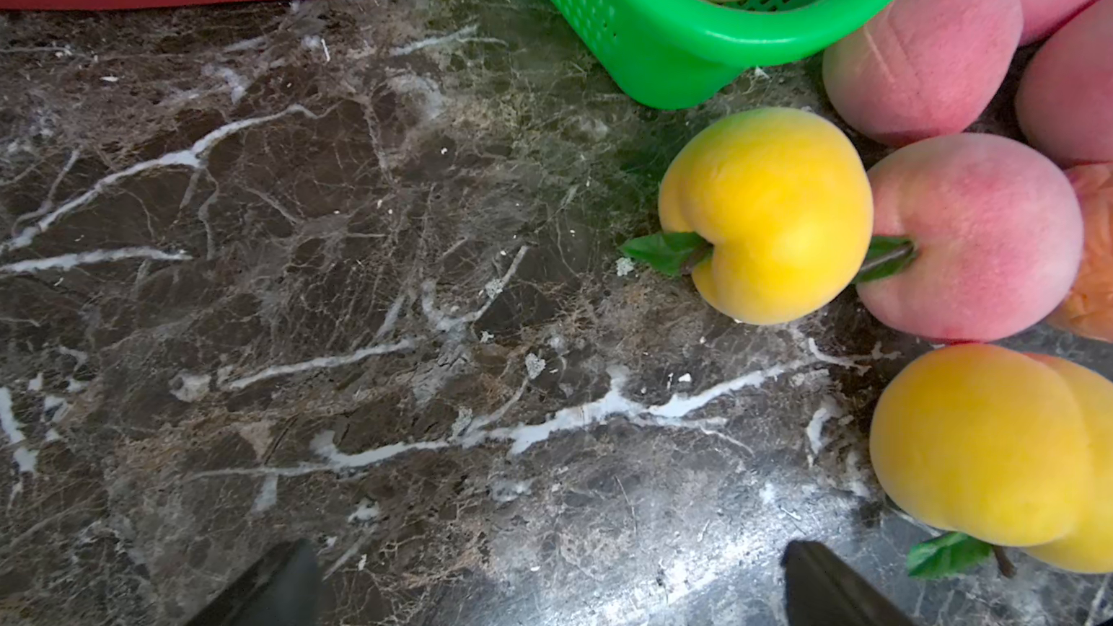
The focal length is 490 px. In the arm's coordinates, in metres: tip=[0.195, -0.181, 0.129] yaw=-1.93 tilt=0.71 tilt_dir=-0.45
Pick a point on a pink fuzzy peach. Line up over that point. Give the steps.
Pink fuzzy peach: at (973, 195)
Where the gripper would land: (526, 479)
Gap right in the picture ≈ 0.161 m
Gap up in the picture ≈ 0.100 m
Picture right, in the arm's axes = (cos(yaw), sin(yaw)) = (cos(-1.93), sin(-1.93)) = (-0.352, -0.936)
Picture up, in the arm's axes = (-sin(yaw), cos(yaw)) = (0.936, -0.352)
Move = gap right × picture right + gap up × picture up = 0.161 × (-0.352, -0.936) + 0.100 × (0.936, -0.352) = (0.037, -0.186) m
Target = tip + move = (0.195, -0.181) + (0.037, -0.186) = (0.232, -0.367) m
Distance to move = √(0.037² + (-0.186)²) = 0.190 m
Lined up before the move (within 0.02 m)? 0.190 ≥ 0.02, so no
